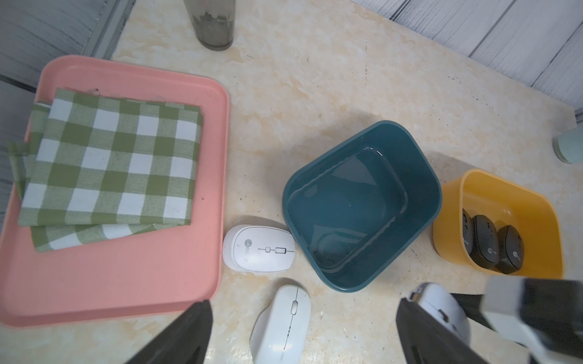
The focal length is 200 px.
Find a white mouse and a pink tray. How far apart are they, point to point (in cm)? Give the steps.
White mouse: at (280, 330), depth ≈ 25.3 cm
Pink tray: at (148, 273), depth ≈ 24.9 cm
Difference across the image ≈ 17.5 cm
Depth difference = 25.3 - 24.9 = 0.4 cm
Straight-line distance = sqrt(difference across the image^2 + depth difference^2) = sqrt(17.5^2 + 0.4^2) = 17.5 cm
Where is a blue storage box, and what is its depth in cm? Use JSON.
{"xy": [363, 199], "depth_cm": 35.1}
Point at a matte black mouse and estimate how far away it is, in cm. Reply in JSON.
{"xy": [484, 254], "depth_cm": 35.9}
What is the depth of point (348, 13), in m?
0.43
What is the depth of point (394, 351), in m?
0.32
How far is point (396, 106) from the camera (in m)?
0.42
